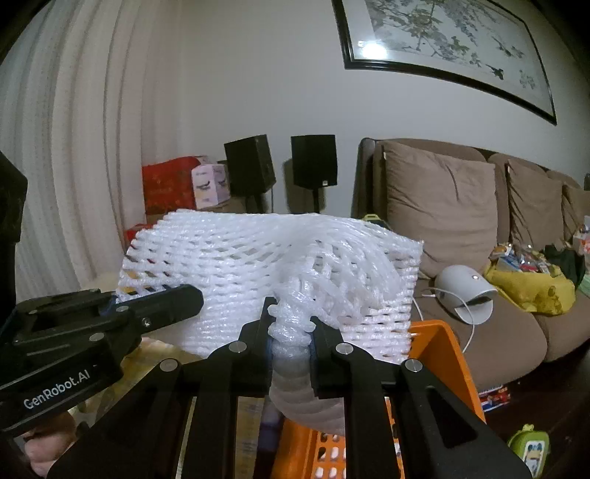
pixel (416,131) vs pixel (226,415) farther:
pixel (416,131)
pixel (114,204) range from camera:
636 millimetres
pixel (358,131) z distance from camera:
943 millimetres
distance between pixel (226,415) and pixel (403,261):
117 millimetres
direct distance pixel (221,286)–pixel (358,131):
1051 millimetres
pixel (430,102) depth estimate:
797 millimetres
